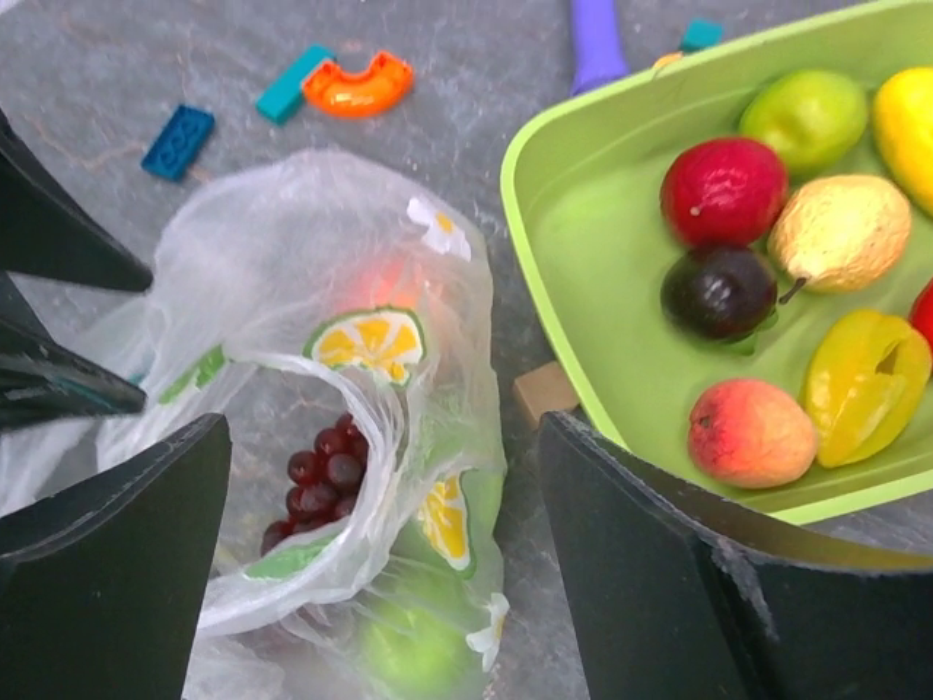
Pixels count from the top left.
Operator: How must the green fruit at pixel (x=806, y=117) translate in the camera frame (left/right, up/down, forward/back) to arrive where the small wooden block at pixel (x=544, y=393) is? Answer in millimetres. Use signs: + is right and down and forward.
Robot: [-171, +175, -10]
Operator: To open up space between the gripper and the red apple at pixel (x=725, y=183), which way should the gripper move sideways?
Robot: left
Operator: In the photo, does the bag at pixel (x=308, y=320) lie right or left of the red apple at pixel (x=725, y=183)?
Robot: left
